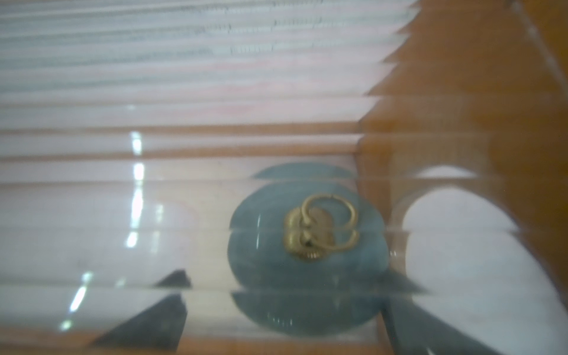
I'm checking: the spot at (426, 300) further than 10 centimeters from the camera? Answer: yes
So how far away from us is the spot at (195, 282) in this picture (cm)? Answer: 17.5 centimeters
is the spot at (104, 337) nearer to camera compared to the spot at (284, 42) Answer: yes
